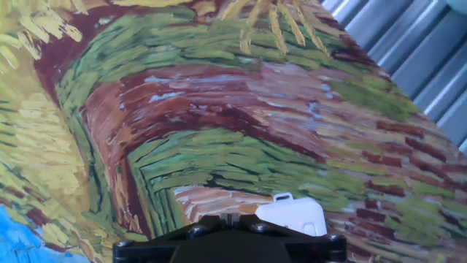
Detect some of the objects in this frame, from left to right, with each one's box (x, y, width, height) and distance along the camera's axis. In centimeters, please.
white plastic key fob: [255, 193, 72, 43]; 35.9 cm
corrugated metal panel: [320, 0, 147, 153]; 39.7 cm

